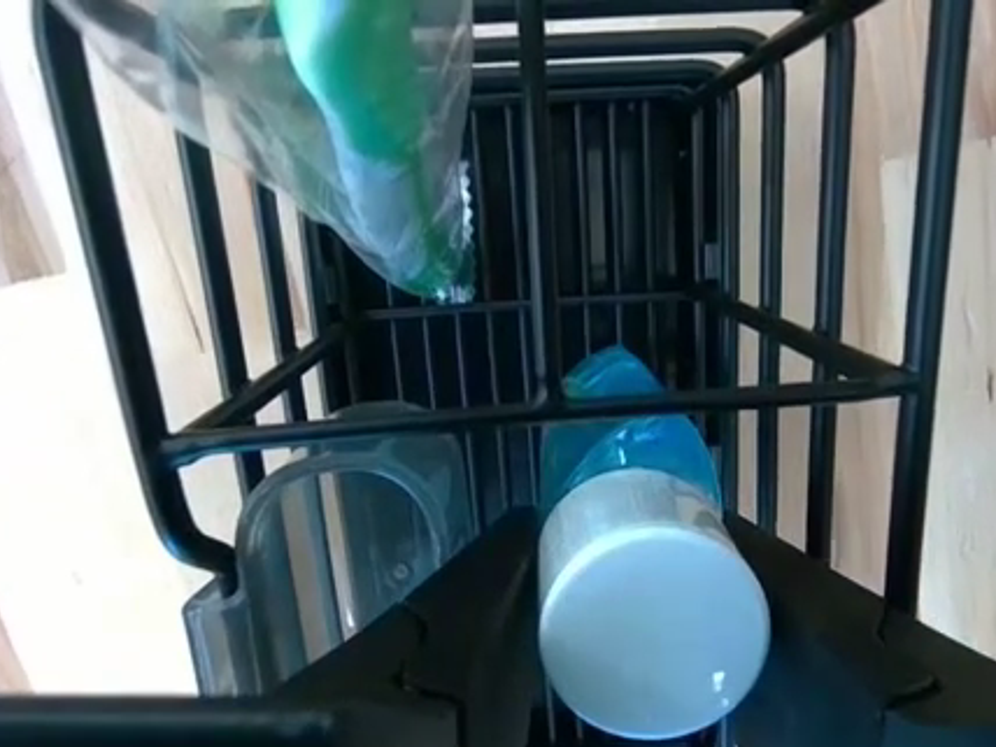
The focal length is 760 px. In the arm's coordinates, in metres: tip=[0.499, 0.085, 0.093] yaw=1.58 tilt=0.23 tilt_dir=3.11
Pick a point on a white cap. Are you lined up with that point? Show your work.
White cap: pixel (648, 610)
Going straight down, the gripper lands at: (624, 557)
Offset right in the picture ≈ -0.001 m
Offset up in the picture ≈ 0.004 m
Picture right, in the arm's axes = (cos(yaw), sin(yaw)) = (cos(1.58), sin(1.58)) = (-0.009, 1.000)
Picture up, in the arm's axes = (-sin(yaw), cos(yaw)) = (-1.000, -0.009)
Move = offset right × picture right + offset up × picture up = -0.001 × (-0.009, 1.000) + 0.004 × (-1.000, -0.009) = (-0.004, -0.001) m
Goal = tip + move = (0.499, 0.085) + (-0.004, -0.001) = (0.495, 0.084) m
Distance to move = √((-0.004)² + (-0.001)²) = 0.004 m
Lined up (within 0.02 m)? 0.004 < 0.02, so yes
